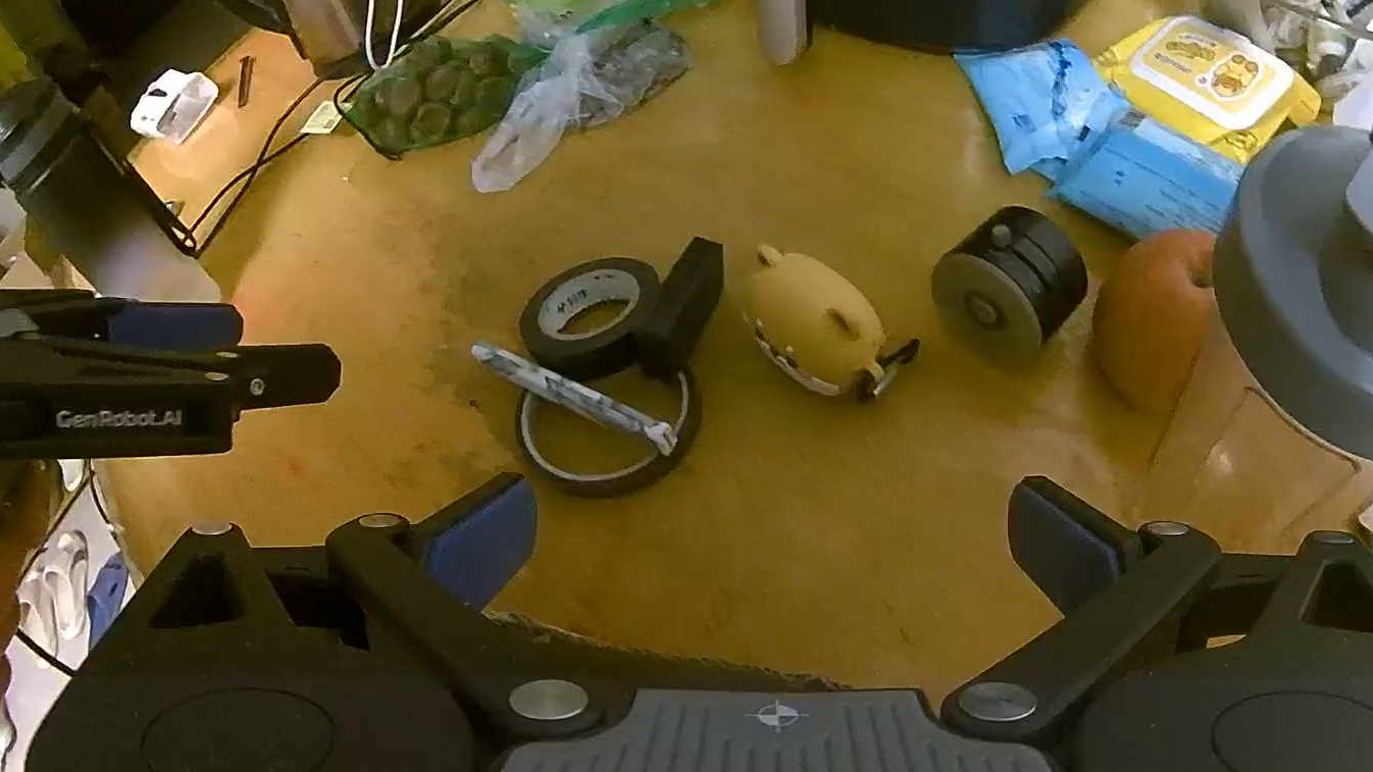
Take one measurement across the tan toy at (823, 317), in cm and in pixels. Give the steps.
Real span ≈ 4.7 cm
Edges: (781, 369), (851, 285)
Apparent span = sqrt((851 - 781)^2 + (369 - 285)^2) = 109 px
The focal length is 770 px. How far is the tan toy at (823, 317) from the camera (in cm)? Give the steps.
Depth = focal length * real span / apparent span = 770 * 4.7 / 109 = 33.2 cm
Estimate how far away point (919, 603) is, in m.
0.276
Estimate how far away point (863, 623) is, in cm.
27.4
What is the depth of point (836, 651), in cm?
26.9
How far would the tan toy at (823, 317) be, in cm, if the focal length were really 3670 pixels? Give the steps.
Depth = focal length * real span / apparent span = 3670 * 4.7 / 109 = 158.2 cm
